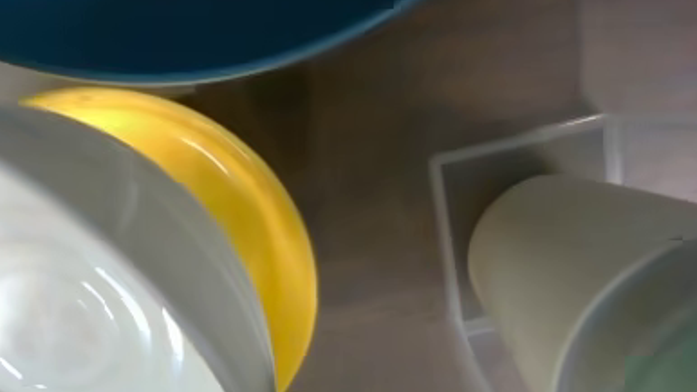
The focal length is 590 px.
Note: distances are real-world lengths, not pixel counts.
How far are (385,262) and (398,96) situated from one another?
0.209ft

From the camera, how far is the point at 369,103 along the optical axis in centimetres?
21.2

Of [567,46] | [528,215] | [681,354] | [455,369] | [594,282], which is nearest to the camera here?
[681,354]

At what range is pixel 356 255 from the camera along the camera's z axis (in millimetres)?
228

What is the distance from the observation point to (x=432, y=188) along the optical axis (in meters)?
0.225

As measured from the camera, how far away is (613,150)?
9.23 inches

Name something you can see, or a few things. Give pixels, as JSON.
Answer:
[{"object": "yellow bowl", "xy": [251, 237]}]

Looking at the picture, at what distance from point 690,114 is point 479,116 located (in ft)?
0.270

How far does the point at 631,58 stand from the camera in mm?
226

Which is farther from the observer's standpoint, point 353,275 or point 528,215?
point 353,275

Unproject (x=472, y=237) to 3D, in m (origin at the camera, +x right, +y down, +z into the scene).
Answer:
(0.047, 0.016, 0.235)

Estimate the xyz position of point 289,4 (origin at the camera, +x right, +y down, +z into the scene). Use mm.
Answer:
(-15, -46, 143)

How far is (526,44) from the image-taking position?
0.710ft

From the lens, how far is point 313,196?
218 millimetres

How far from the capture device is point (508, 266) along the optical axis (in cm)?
18.9

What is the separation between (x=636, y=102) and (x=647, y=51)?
0.018m

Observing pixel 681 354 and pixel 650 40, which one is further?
pixel 650 40

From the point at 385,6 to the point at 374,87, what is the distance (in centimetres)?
8.1
